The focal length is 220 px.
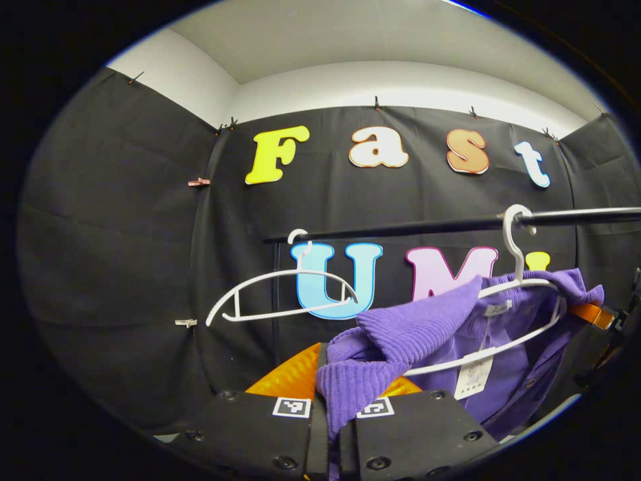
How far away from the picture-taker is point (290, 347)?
70.3cm

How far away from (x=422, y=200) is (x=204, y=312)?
1.02 metres

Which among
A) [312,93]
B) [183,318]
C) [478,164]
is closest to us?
[478,164]

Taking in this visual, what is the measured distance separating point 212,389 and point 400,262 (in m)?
1.12

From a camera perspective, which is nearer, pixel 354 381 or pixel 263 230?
pixel 354 381

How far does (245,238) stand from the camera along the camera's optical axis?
0.83 metres

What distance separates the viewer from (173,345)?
0.65 m

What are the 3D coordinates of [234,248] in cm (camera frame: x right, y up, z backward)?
(-35.9, -3.5, -83.4)

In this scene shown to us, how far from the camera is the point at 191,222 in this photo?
0.87 m

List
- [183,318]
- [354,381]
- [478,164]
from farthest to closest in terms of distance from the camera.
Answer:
[183,318] → [478,164] → [354,381]

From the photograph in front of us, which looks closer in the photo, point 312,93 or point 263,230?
point 263,230

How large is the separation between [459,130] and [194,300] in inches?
57.27

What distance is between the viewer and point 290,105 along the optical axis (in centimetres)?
102.6

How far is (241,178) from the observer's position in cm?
89.6

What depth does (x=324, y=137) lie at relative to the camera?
2.715 feet

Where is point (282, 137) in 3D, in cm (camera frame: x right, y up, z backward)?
(-18.3, 54.4, -88.5)

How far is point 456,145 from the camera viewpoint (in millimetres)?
657

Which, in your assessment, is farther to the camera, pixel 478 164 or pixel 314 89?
pixel 314 89

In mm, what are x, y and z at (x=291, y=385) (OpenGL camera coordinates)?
(-15, -75, -77)

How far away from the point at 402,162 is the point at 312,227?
0.44m

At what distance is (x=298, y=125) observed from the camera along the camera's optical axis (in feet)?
2.91

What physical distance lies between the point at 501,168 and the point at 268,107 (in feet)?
4.35

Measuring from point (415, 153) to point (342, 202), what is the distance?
0.37 metres
